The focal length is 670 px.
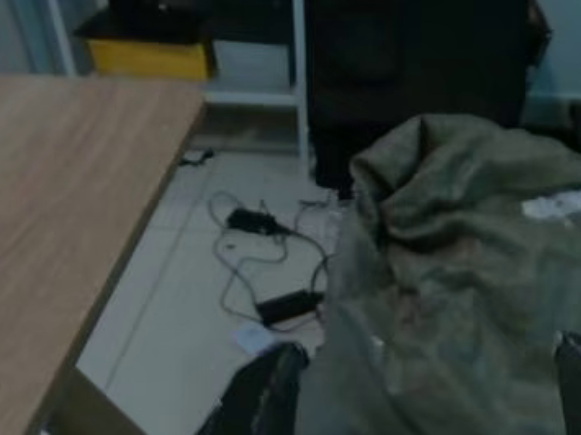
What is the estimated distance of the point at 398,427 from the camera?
69.1 centimetres

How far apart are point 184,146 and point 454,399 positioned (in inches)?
15.27

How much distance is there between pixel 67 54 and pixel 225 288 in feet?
2.355

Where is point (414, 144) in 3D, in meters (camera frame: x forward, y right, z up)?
(0.781, 0.146, 0.085)

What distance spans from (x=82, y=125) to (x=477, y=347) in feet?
1.432

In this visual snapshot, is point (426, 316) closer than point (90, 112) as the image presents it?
No

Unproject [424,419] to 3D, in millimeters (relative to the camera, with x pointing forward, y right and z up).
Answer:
(660, 137, -207)

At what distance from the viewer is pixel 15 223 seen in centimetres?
36.0

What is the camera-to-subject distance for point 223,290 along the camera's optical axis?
141.1 centimetres

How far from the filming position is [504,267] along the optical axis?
67.3 cm

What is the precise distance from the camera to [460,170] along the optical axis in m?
0.762

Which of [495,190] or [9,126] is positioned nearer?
[9,126]

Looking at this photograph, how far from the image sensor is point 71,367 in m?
0.295

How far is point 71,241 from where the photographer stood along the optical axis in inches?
13.44

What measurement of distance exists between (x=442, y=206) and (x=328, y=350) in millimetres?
220

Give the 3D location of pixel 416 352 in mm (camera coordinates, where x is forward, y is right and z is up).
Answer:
(681, 131, -141)

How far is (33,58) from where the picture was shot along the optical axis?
1666 mm

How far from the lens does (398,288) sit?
2.471 feet

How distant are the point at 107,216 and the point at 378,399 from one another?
0.448 m

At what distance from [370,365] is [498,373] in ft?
0.449

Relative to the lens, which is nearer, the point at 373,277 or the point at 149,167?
the point at 149,167
